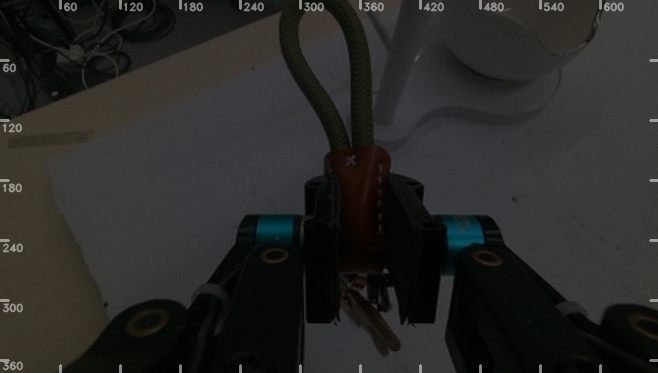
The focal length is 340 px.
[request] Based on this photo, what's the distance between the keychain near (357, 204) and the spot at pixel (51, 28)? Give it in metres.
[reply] About 1.463 m.
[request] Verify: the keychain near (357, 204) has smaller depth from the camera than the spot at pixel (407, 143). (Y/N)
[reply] Y.
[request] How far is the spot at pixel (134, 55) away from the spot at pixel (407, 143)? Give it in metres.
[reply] About 1.211 m.
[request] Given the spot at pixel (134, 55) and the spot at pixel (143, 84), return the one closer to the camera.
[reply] The spot at pixel (143, 84).
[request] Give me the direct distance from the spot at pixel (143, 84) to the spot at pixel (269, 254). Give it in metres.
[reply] About 0.333 m.
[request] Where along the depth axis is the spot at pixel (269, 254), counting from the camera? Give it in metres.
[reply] About 0.073 m.
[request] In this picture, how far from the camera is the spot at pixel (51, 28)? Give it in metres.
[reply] About 1.107 m.
